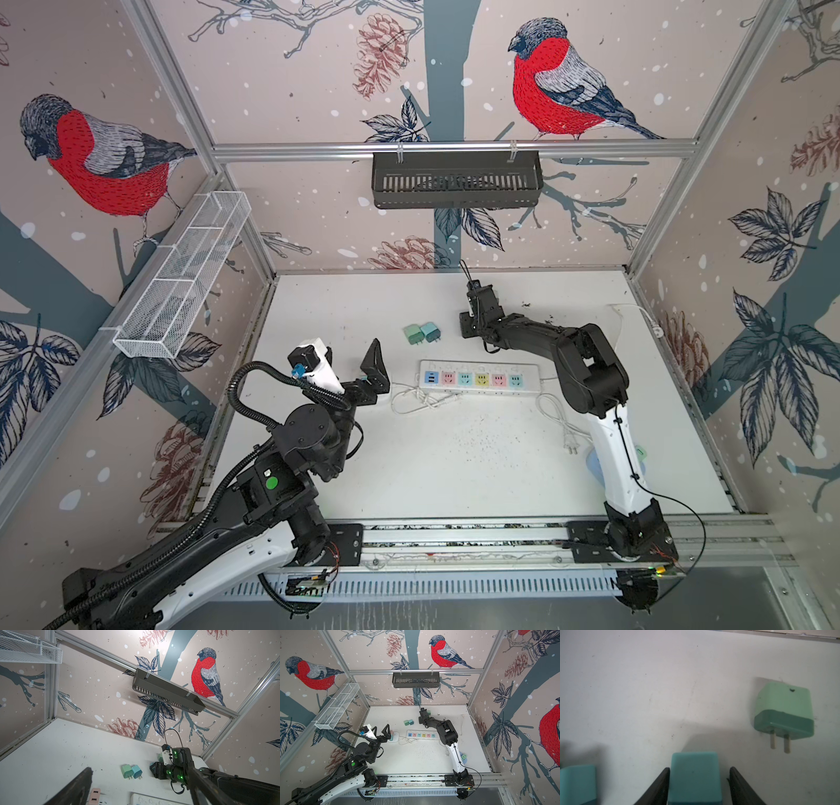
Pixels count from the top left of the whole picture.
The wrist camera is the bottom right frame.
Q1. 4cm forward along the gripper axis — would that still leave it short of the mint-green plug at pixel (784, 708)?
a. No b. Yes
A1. a

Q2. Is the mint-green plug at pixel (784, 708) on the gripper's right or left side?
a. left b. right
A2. b

